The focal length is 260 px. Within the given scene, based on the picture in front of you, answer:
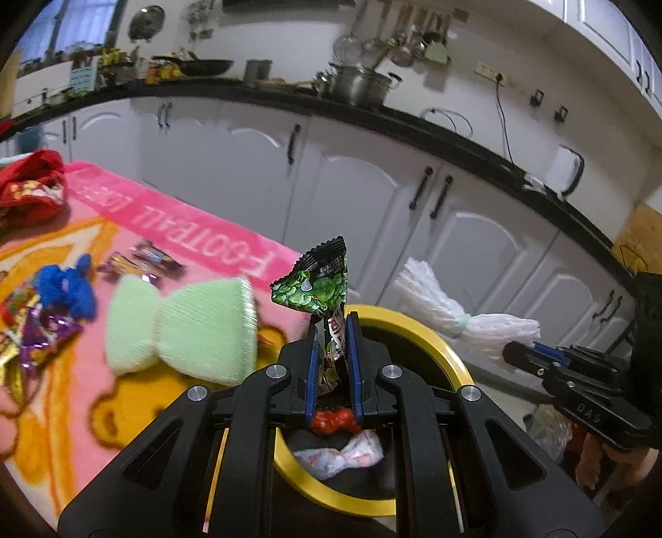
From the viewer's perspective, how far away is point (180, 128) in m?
0.863

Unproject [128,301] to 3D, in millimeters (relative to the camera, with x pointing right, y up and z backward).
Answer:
(-158, -30, -152)

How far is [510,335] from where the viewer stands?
0.518 ft

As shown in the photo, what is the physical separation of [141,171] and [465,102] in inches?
68.87

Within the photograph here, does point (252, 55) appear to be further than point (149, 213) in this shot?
Yes

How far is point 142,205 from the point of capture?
32.5 centimetres

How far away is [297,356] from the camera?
0.292 ft

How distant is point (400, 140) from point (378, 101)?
1.400 feet

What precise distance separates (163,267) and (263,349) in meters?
0.143

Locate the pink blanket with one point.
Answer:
[74,373]

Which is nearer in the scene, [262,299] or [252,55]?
[262,299]

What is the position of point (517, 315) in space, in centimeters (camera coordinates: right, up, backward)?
(60.9, -17.0, -65.7)

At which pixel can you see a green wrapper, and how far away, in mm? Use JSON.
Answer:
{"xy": [320, 285], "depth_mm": 117}

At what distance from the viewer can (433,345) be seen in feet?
1.065

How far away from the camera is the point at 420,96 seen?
920mm

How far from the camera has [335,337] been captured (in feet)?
0.351

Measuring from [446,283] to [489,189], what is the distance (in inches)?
12.34

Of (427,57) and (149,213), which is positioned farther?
(427,57)

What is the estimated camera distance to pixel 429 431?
0.049 metres
